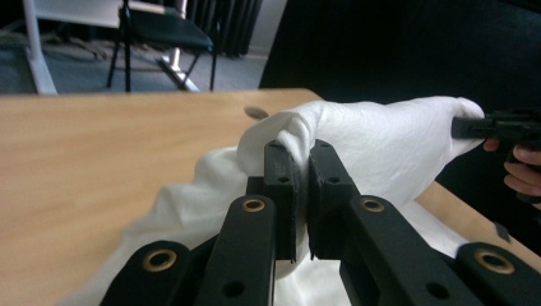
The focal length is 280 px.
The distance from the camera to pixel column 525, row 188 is 338 mm.
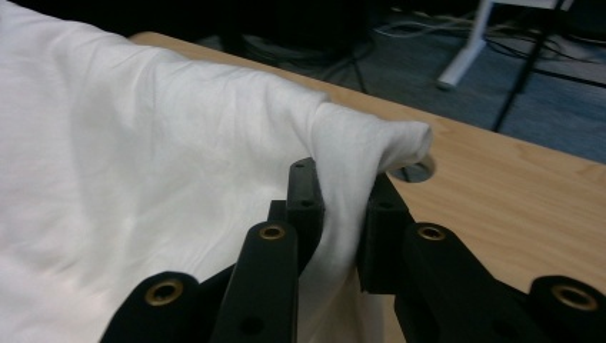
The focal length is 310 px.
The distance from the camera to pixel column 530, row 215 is 255 mm.
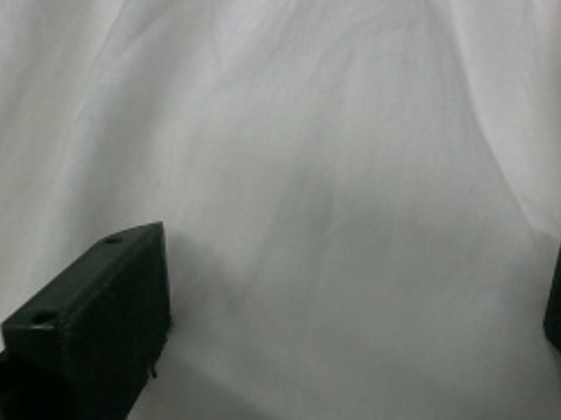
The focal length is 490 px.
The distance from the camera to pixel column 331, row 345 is 132 mm.
